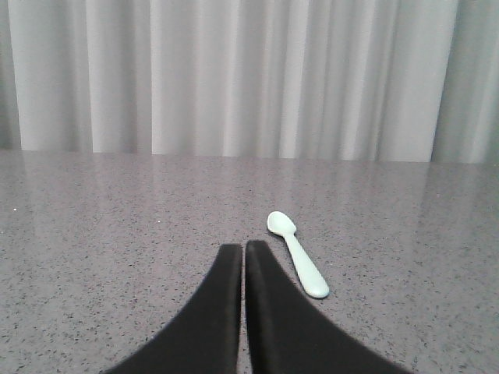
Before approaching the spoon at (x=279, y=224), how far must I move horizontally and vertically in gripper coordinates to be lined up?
right by 5.1 centimetres and down by 15.3 centimetres
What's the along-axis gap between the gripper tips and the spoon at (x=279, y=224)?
approximately 29.9 centimetres
